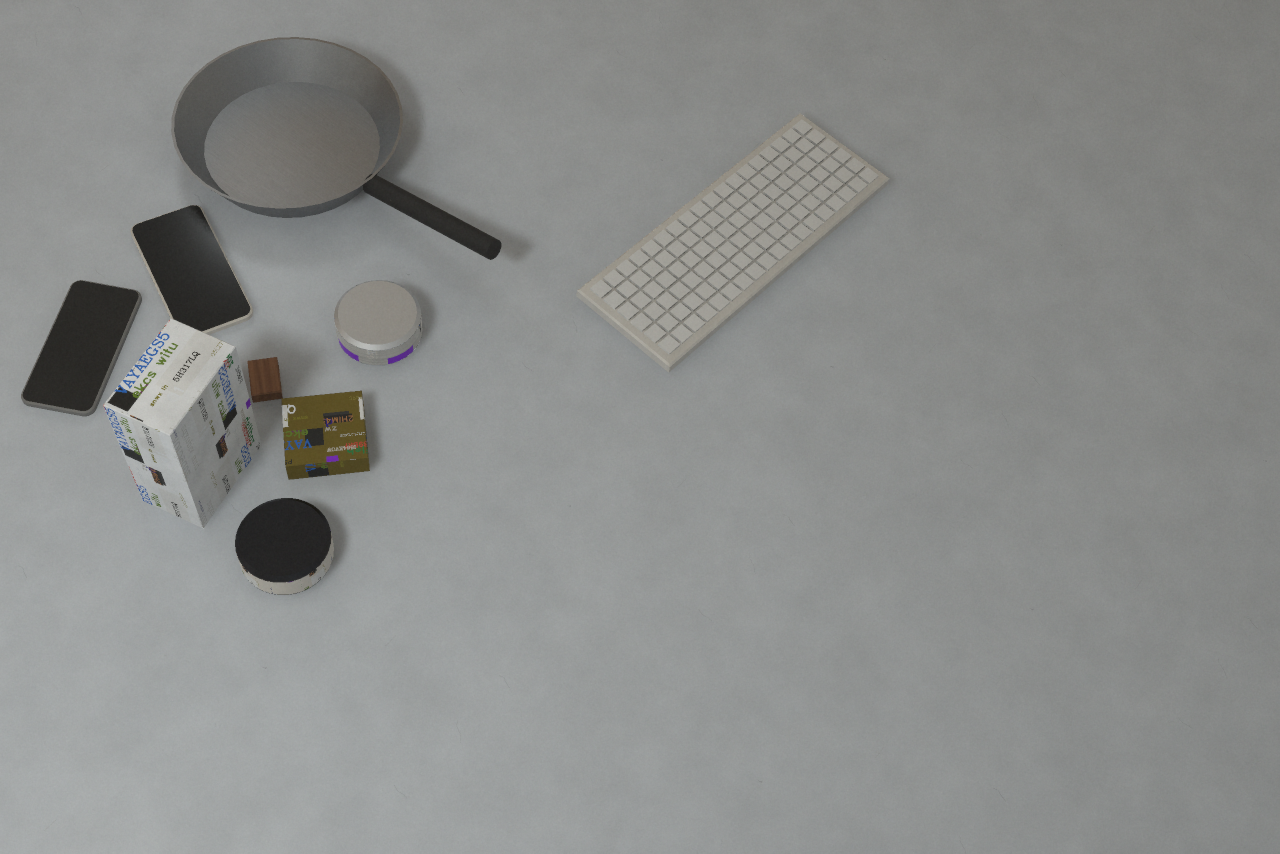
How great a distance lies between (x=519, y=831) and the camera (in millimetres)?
1288

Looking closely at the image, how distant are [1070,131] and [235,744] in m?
1.130

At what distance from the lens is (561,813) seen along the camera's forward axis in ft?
4.262

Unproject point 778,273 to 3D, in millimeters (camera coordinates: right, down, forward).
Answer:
(145, -161, 1600)

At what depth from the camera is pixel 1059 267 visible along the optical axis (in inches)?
64.95

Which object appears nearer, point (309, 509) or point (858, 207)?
point (309, 509)

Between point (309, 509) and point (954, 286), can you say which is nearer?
point (309, 509)

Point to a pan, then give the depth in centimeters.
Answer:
[300, 133], 165.8 centimeters

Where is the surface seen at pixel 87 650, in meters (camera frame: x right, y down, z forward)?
(-0.484, 0.196, 1.341)

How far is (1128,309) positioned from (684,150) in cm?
50.8

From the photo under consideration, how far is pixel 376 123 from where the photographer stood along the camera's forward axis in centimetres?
167.2

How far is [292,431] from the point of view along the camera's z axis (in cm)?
144.0

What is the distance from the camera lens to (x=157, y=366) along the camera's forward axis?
4.264 ft

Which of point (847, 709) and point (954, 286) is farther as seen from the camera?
point (954, 286)

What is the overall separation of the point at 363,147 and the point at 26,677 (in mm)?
658

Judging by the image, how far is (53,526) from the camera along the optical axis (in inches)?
55.11

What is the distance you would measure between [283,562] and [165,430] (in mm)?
168

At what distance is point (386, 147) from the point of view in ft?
5.364

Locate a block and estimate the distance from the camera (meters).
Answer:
[265,379], 1.482 meters
